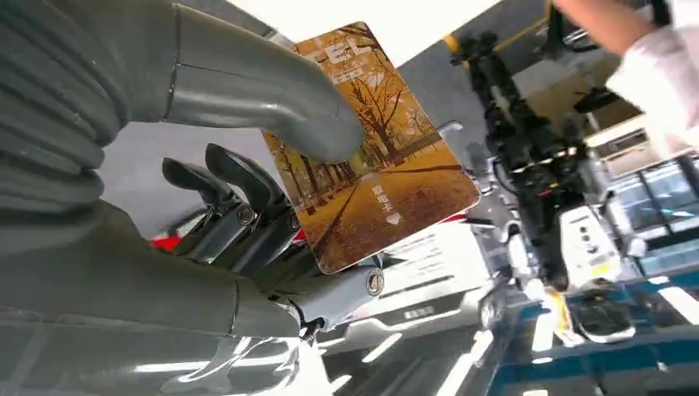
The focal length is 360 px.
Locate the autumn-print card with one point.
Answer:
[370,148]

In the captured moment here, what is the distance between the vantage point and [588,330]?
1.69 metres

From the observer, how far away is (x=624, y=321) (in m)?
1.64

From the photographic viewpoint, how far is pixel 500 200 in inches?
73.31

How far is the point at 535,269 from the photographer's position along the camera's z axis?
175.4 cm

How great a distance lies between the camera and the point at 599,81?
235.3cm

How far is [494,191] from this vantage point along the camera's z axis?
6.203 ft
